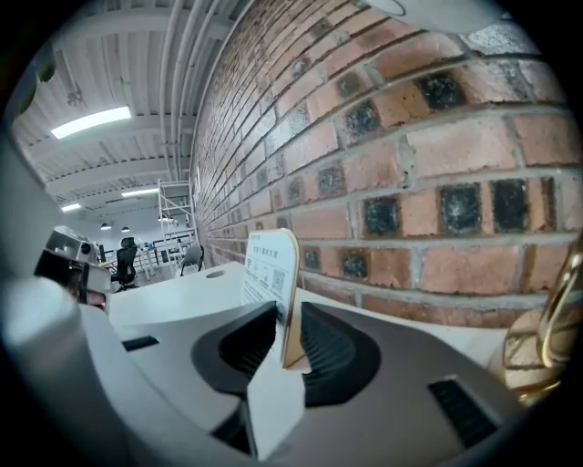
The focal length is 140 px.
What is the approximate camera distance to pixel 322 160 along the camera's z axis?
18.3 centimetres

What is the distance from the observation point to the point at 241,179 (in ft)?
1.325

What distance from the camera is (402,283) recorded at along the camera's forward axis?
0.422 ft

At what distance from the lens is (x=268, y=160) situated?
0.924 feet

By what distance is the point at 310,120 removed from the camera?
18.2 cm

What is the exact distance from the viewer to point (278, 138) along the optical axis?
0.244m

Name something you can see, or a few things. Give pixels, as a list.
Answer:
- card stand (272, 265)

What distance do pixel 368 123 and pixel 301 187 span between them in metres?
0.136

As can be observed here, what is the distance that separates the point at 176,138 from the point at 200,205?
1573mm

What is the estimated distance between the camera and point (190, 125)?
165.7cm

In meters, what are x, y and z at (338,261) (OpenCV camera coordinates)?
(0.069, 0.044, 0.194)

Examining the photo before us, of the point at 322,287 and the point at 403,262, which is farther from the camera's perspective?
the point at 322,287

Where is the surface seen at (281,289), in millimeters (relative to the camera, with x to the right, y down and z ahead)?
(-8, 48, 109)

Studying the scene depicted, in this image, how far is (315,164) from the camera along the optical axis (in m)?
0.194

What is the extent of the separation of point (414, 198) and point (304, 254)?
0.607 feet

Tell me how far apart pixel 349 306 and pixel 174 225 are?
3006 millimetres

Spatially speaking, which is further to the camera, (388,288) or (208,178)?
(208,178)

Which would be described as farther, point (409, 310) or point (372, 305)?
point (372, 305)
